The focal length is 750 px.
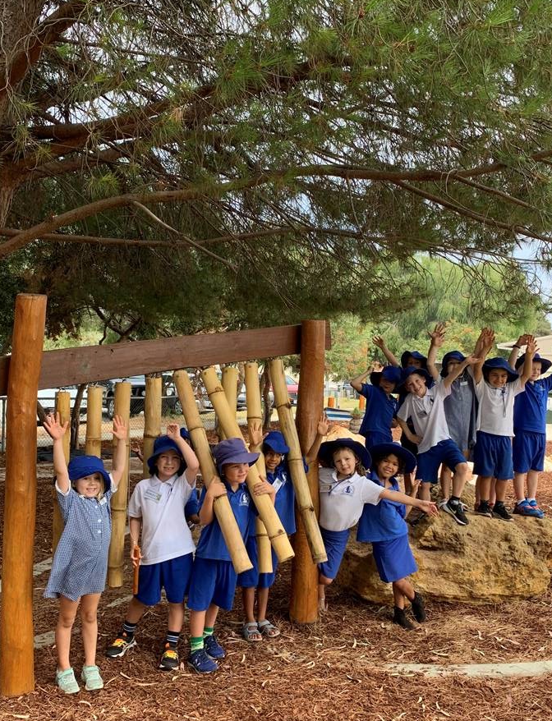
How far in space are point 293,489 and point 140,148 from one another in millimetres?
2397

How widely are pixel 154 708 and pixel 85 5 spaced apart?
369cm

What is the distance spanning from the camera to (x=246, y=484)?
4464 mm

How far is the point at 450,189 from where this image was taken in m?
5.80

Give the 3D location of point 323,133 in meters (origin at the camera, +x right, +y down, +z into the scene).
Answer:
(0.29, -1.39, 4.67)

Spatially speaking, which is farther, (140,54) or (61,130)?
(61,130)

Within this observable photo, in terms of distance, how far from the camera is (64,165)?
221 inches

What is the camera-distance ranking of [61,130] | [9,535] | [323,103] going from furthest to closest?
1. [61,130]
2. [323,103]
3. [9,535]

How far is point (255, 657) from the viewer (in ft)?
14.5

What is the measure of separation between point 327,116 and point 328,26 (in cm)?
67

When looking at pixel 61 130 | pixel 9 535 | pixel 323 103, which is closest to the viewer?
pixel 9 535

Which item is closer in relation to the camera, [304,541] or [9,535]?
[9,535]

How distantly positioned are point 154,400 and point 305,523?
4.02 feet

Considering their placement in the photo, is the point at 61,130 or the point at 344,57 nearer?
the point at 344,57

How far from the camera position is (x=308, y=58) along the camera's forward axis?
4.16m

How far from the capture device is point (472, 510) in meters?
6.35

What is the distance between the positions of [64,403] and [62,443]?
0.88 feet

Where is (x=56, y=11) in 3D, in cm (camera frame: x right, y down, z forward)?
(-132, -210, 462)

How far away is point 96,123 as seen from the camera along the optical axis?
5105 millimetres

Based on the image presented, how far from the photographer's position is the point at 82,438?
17745 millimetres

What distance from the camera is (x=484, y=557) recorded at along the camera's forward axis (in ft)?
18.2

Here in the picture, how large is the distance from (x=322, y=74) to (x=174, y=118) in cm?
89

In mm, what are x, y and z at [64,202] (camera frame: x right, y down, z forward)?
(-2059, -1536, 7399)
